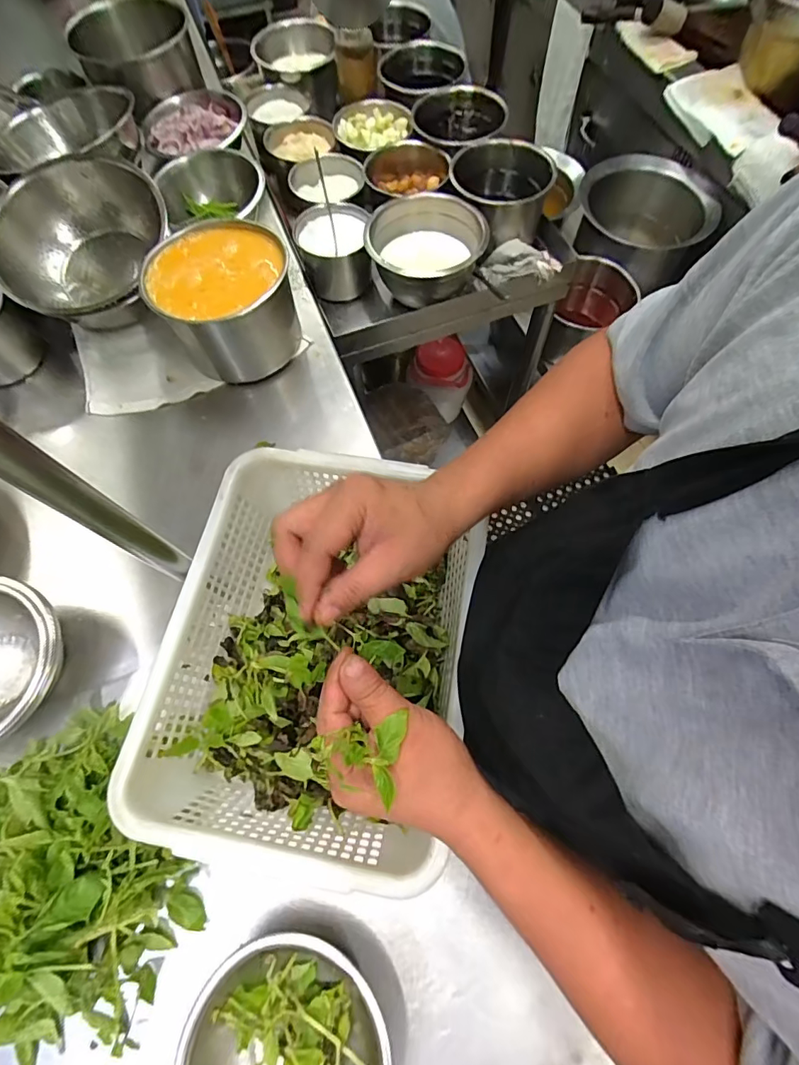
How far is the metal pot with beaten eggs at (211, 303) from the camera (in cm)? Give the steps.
Opposite edges: (222, 220), (223, 383)
Real size ≈ 21.4 cm
Size in the image = √((223 − 222)² + (383 − 220)²) = 163 px
Focal length ≈ 470 px
Depth = focal length × real size ÷ size in the image = 470 × 21.4 ÷ 163 = 61.7 cm
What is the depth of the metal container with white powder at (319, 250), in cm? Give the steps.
Opposite edges: (332, 204), (332, 303)
Real size ≈ 15.4 cm
Size in the image = 303 − 204 = 99 px
Depth = focal length × real size ÷ size in the image = 470 × 15.4 ÷ 99 = 73.1 cm
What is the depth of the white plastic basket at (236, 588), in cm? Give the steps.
Opposite edges: (324, 453), (270, 877)
Real size ≈ 41.2 cm
Size in the image = √((324 − 270)² + (877 − 453)²) = 427 px
Depth = focal length × real size ÷ size in the image = 470 × 41.2 ÷ 427 = 45.3 cm
